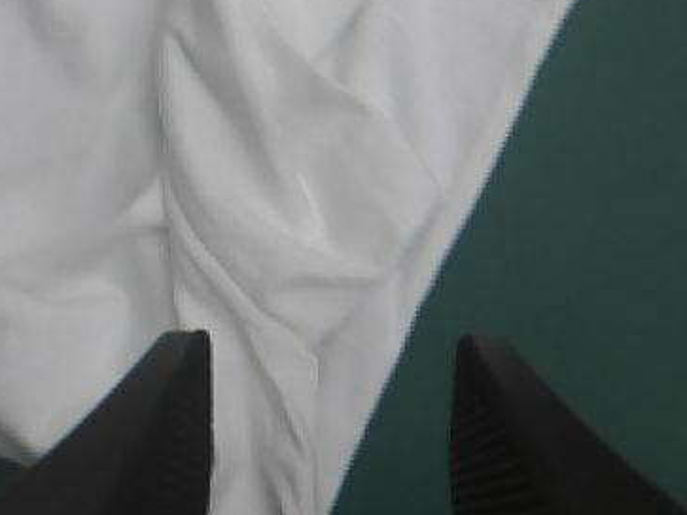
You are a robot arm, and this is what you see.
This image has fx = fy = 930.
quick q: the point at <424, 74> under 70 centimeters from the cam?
Yes.

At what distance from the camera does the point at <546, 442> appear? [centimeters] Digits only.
9.4

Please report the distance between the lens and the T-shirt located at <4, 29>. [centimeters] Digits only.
28.8

